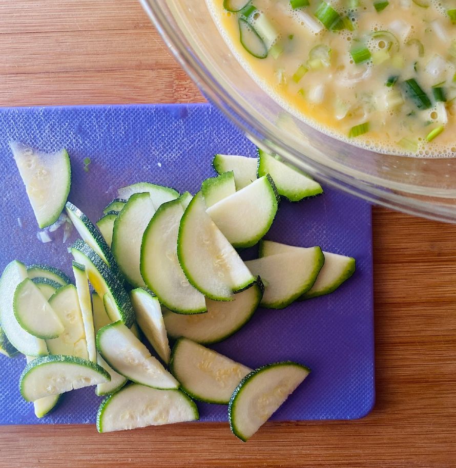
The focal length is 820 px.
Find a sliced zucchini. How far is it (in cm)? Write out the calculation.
Location: (167, 261)
Opposite edges: (157, 211), (178, 312)
Size in the image = sqrt((178 - 157)**2 + (312 - 211)**2) = 103 px
Real size ~ 4.6 cm
Distance = focal length * real size / size in the image = 820 * 4.6 / 103 = 36.6 cm
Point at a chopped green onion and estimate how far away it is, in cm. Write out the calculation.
Location: (416, 94)
Opposite edges: (406, 80), (428, 108)
Size in the image = sqrt((428 - 406)**2 + (108 - 80)**2) = 36 px
Real size ~ 1.4 cm
Distance = focal length * real size / size in the image = 820 * 1.4 / 36 = 31.9 cm
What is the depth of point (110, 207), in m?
0.38
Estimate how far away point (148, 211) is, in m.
0.37
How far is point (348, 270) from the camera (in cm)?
37.5
